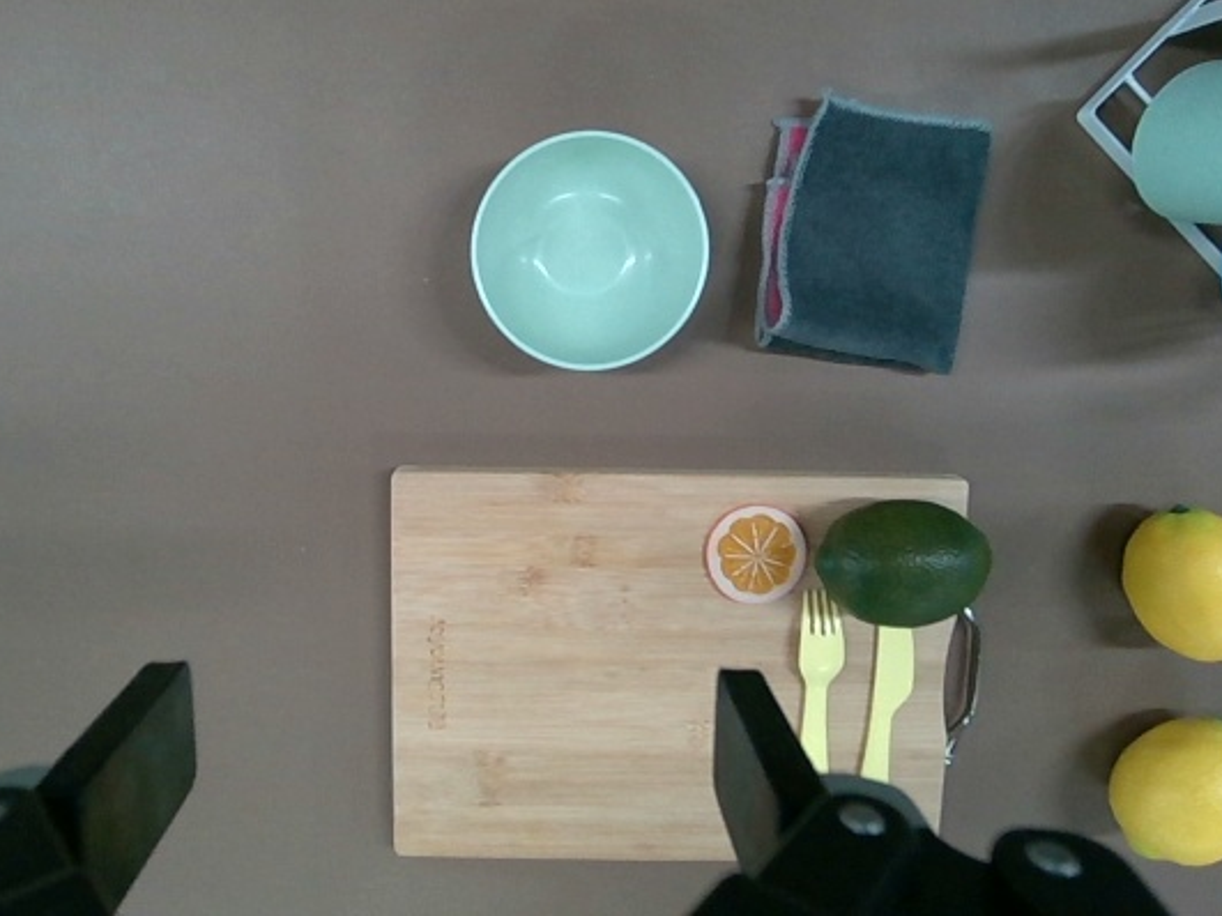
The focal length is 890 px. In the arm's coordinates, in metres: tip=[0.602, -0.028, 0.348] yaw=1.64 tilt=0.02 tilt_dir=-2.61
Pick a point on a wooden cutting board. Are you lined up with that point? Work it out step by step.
Wooden cutting board: pixel (677, 652)
Where the gripper would land: (503, 414)
Gap right in the picture: about 0.101 m
Gap up in the picture: about -0.139 m
Picture right, in the arm's axes = (cos(yaw), sin(yaw)) = (cos(1.64), sin(1.64)) = (-0.069, 0.998)
Picture up, in the arm's axes = (-sin(yaw), cos(yaw)) = (-0.998, -0.069)
Move = gap right * picture right + gap up * picture up = 0.101 * (-0.069, 0.998) + (-0.139) * (-0.998, -0.069) = (0.132, 0.110) m
New position = tip + move = (0.602, -0.028) + (0.132, 0.110) = (0.734, 0.082) m
Distance to move = sqrt(0.132^2 + 0.110^2) = 0.172 m
Lined up (within 0.02 m)? 0.172 >= 0.02, so no
